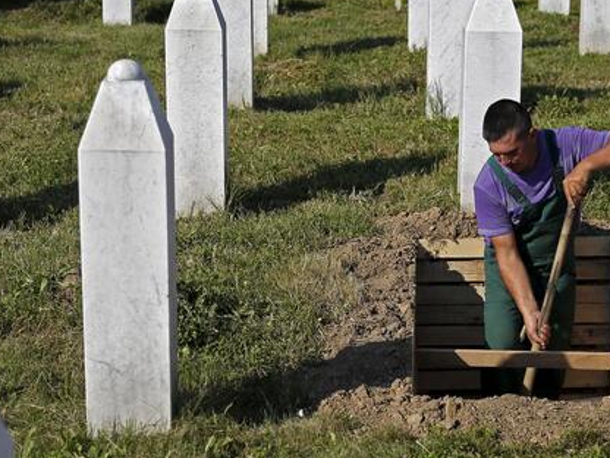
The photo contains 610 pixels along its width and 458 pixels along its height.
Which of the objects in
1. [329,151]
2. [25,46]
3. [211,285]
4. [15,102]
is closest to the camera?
[211,285]

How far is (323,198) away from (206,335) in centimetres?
241

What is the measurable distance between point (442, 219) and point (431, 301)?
45cm

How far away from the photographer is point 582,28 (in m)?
12.6

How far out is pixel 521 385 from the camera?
735 cm

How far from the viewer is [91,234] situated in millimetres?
4761

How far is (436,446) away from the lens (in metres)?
4.72

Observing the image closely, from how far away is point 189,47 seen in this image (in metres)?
7.66

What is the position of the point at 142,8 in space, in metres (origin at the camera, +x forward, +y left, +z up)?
(14.80, 1.61, 2.20)

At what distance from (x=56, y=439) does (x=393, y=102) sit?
602cm

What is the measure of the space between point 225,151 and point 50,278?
1.76 meters

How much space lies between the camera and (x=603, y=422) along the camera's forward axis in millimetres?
4979

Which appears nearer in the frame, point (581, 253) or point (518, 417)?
point (518, 417)

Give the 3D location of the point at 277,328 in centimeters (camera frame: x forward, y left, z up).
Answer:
(587, 11, -39)

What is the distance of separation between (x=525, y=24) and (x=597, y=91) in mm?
3612

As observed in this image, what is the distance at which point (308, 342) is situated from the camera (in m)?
5.77

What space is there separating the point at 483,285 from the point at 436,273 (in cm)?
25

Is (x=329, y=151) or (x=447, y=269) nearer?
(x=447, y=269)

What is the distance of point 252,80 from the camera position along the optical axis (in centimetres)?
1044

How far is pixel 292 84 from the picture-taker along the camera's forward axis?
442 inches

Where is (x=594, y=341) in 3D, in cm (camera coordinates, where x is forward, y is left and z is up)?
(750, -149, -58)

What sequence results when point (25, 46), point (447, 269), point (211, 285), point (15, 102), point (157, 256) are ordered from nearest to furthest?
point (157, 256) → point (211, 285) → point (447, 269) → point (15, 102) → point (25, 46)

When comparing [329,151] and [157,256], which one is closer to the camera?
[157,256]
